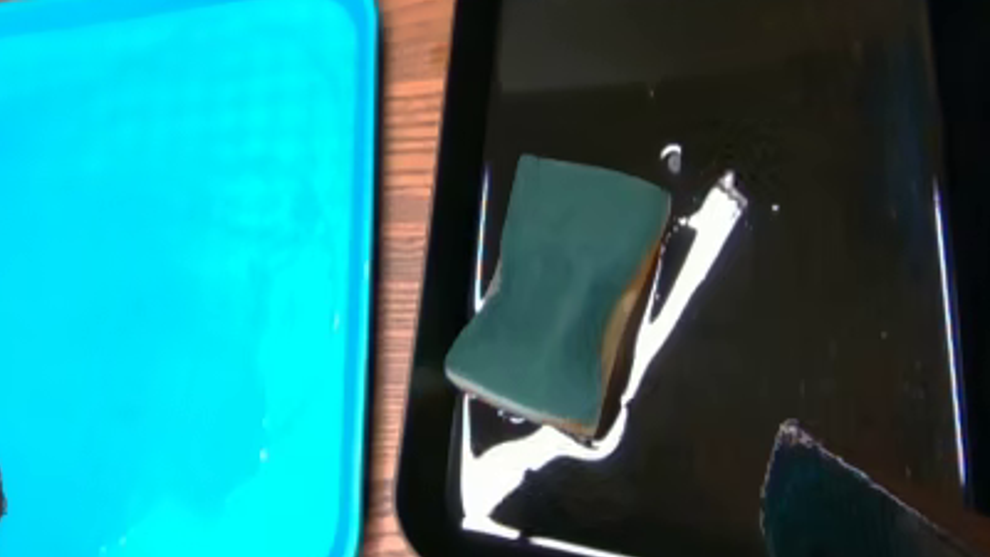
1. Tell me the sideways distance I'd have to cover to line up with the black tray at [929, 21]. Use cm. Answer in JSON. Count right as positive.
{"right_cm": 20.9}
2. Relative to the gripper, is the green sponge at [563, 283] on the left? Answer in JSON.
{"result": false}
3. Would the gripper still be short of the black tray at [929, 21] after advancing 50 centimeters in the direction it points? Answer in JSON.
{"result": false}
